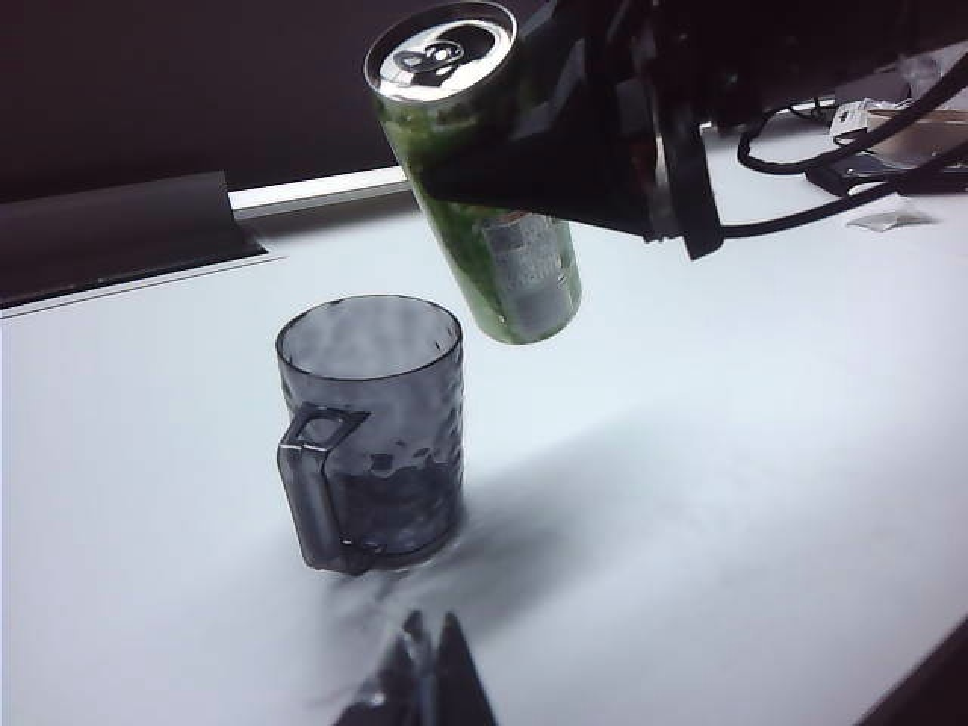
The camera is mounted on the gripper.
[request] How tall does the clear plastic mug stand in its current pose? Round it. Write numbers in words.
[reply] four inches
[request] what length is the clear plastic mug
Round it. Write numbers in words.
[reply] five inches
